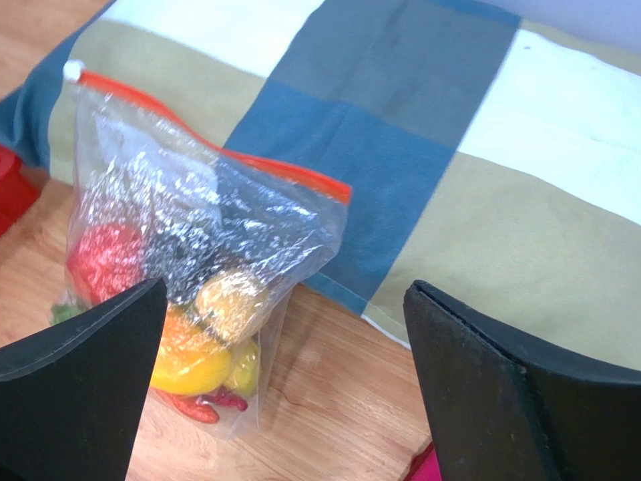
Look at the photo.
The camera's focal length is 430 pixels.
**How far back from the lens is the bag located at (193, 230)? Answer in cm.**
31.3 cm

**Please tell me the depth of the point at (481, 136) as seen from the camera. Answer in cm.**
32.1 cm

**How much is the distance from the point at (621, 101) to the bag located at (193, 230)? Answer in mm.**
331 mm

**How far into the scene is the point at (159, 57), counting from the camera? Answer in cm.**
36.2 cm

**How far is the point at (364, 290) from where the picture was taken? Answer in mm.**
354 mm

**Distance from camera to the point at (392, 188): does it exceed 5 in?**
Yes

